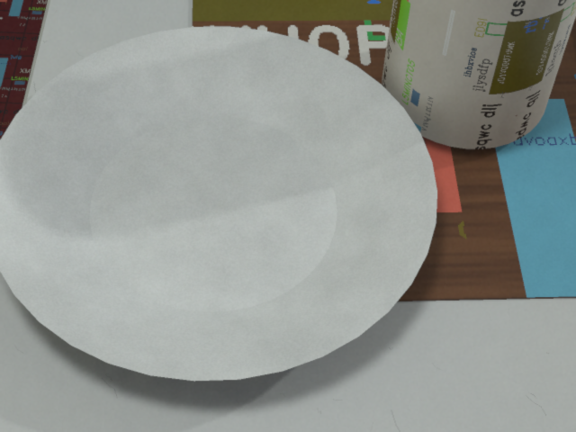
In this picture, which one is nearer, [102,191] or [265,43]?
[102,191]

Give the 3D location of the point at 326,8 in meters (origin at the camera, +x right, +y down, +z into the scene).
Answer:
(0.018, -0.098, 0.515)

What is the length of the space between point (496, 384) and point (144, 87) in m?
0.192

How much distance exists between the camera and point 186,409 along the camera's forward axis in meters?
0.387

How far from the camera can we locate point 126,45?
1.529ft

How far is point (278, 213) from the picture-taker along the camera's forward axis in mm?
434

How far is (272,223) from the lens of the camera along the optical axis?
0.431m

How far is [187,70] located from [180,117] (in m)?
0.021

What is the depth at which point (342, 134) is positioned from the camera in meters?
0.453

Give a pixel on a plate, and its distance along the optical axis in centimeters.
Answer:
[212,203], 43.6 centimeters

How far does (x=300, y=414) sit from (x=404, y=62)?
15.0 cm

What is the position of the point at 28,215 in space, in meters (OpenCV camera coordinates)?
(-0.100, 0.000, 0.417)

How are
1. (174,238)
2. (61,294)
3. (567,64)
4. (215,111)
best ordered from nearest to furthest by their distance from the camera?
(61,294) → (174,238) → (215,111) → (567,64)

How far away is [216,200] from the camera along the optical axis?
438 millimetres

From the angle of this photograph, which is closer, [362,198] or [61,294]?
[61,294]

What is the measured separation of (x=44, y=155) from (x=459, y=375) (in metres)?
0.185

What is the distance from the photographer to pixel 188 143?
1.494 feet

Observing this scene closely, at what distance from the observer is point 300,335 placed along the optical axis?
38.8 centimetres
